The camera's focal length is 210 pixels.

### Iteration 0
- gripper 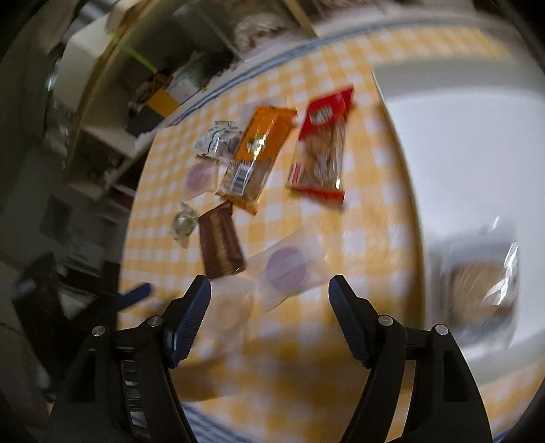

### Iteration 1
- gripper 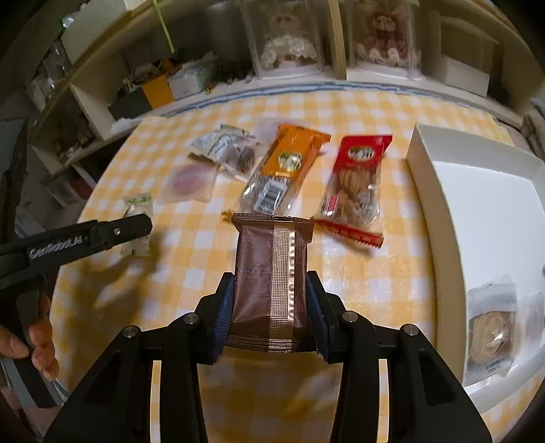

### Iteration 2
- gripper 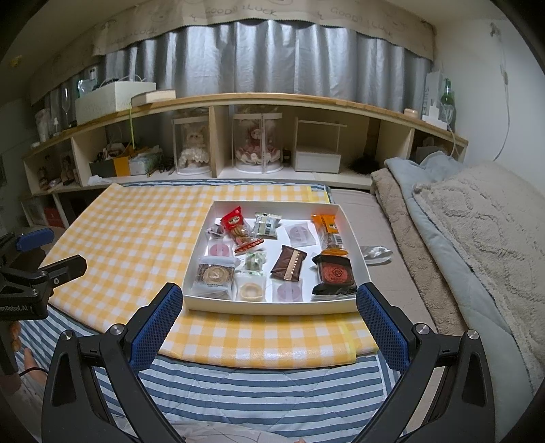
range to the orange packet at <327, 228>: 43 centimeters
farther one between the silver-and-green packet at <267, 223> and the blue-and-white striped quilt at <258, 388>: the silver-and-green packet
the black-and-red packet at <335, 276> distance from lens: 33 centimeters
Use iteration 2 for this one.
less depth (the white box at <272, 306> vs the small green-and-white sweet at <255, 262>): the white box
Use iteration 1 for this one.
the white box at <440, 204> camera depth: 12 centimeters
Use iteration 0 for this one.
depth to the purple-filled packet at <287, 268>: 18 centimeters
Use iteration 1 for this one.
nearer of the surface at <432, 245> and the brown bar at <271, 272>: the brown bar at <271, 272>
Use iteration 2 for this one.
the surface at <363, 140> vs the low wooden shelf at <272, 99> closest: the low wooden shelf at <272, 99>
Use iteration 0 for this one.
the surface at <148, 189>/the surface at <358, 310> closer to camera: the surface at <358, 310>
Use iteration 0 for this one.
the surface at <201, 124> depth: 32 centimeters
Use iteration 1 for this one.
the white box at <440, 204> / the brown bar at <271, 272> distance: 13 centimeters
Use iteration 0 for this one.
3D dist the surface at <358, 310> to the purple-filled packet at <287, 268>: 10 centimeters
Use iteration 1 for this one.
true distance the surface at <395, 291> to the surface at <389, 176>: 11 centimeters
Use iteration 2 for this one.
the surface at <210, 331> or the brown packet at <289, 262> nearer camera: the surface at <210, 331>
